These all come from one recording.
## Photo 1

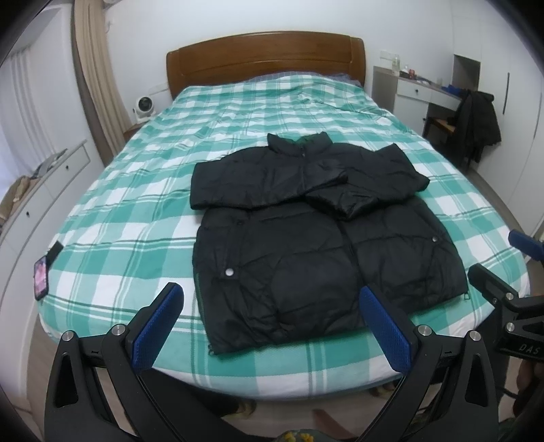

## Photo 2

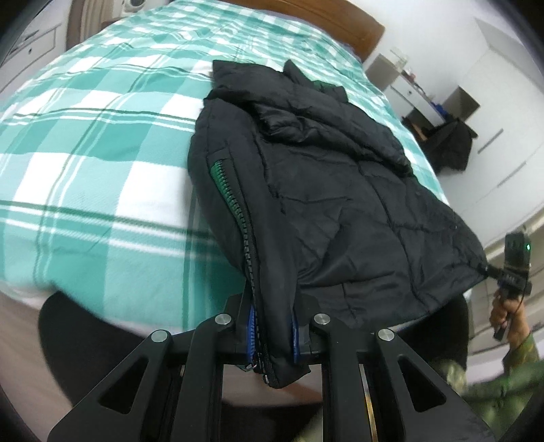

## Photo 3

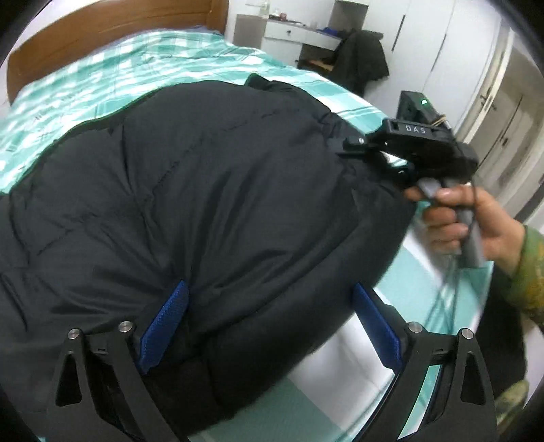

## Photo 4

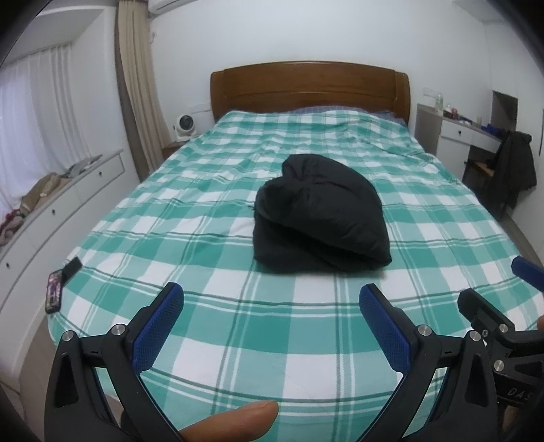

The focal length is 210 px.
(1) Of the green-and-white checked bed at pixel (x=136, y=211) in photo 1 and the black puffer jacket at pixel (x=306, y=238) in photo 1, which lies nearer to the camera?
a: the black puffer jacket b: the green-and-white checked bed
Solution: a: the black puffer jacket
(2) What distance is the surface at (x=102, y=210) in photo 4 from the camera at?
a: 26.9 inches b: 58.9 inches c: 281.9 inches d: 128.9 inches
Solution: b: 58.9 inches
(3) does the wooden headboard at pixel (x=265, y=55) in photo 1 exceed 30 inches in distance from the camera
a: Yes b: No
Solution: a: Yes
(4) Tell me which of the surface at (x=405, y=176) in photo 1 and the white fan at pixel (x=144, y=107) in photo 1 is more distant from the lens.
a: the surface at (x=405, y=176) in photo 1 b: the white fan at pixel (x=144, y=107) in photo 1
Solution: b: the white fan at pixel (x=144, y=107) in photo 1
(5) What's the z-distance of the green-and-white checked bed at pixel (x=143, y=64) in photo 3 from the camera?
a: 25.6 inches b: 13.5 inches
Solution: a: 25.6 inches
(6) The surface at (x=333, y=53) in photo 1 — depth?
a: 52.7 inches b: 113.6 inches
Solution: a: 52.7 inches
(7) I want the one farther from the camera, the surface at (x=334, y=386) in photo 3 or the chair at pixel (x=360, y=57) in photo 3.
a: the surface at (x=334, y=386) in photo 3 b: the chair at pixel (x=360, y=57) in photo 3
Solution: b: the chair at pixel (x=360, y=57) in photo 3
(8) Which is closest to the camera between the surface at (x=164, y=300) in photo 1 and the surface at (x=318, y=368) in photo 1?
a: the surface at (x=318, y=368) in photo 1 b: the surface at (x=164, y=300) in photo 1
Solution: b: the surface at (x=164, y=300) in photo 1
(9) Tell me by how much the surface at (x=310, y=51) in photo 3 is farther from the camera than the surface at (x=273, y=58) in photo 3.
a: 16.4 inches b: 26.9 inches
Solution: b: 26.9 inches
